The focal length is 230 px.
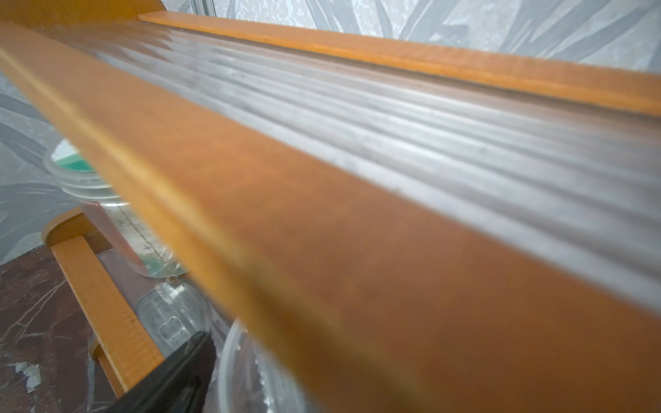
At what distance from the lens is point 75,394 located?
0.248m

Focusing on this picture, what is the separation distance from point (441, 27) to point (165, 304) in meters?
0.410

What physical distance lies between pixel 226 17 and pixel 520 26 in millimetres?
517

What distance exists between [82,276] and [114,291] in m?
0.031

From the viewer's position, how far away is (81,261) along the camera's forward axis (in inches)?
7.00

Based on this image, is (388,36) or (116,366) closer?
(116,366)

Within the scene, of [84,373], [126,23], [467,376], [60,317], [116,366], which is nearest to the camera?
[467,376]

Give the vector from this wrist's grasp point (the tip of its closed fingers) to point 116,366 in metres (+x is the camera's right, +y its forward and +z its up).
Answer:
(-0.115, 0.034, -0.031)

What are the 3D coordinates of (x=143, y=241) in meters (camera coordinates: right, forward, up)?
(-0.116, 0.149, -0.020)

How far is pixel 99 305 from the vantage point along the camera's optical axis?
0.153m

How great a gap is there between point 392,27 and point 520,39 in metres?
0.155

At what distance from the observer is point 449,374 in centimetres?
2.9

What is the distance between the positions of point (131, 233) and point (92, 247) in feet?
0.280

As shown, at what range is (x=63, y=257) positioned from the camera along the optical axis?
0.587 feet

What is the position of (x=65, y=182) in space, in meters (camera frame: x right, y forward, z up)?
(-0.137, 0.124, 0.013)

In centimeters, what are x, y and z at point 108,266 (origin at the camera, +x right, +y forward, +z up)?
(-16.5, 17.9, -4.1)

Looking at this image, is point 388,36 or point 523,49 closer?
point 523,49

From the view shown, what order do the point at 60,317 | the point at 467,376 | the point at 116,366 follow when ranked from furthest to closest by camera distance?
the point at 60,317 → the point at 116,366 → the point at 467,376

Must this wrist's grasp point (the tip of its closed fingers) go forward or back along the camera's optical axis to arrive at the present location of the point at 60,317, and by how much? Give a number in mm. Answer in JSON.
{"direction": "forward", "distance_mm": 211}

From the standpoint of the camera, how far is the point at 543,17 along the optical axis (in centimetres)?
24.9

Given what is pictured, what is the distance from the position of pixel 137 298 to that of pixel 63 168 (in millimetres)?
88

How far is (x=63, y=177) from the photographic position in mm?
122

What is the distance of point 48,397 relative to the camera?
246mm

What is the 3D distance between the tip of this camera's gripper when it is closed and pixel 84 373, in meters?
0.341

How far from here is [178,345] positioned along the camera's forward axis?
0.481 ft

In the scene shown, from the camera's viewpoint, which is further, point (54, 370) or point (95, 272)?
point (54, 370)

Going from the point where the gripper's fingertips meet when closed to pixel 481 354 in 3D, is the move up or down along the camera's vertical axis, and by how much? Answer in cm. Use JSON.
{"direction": "up", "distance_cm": 3.3}
